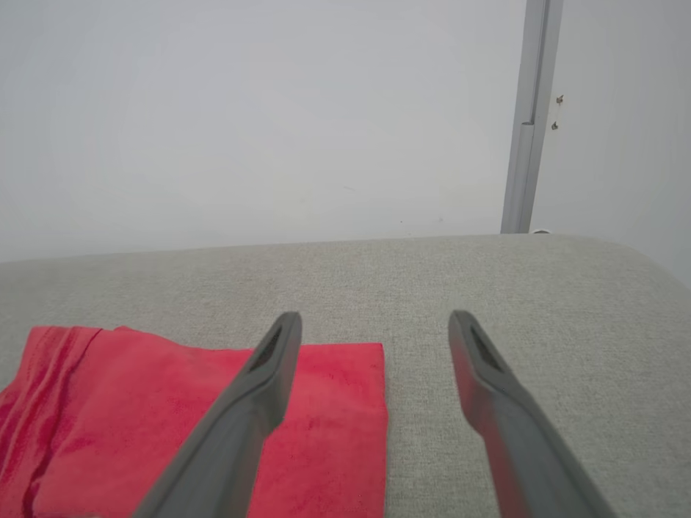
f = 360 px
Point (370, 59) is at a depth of 0.503 meters.
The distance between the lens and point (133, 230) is 0.664 meters.
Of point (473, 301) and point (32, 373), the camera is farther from point (473, 301).
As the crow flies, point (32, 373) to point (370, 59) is 0.500 meters.
